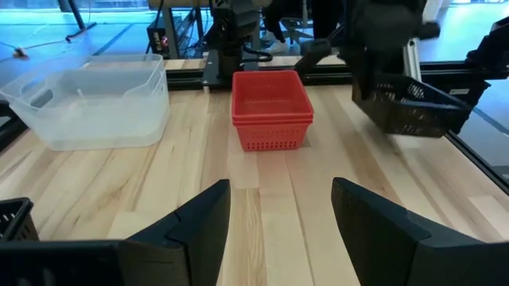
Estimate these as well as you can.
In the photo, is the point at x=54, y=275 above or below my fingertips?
below

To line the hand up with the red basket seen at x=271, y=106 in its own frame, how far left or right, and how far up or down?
0.6 inches to the right, 1.6 inches down

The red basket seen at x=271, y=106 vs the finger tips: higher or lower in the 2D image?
higher

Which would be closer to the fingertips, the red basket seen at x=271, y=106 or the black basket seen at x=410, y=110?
black basket

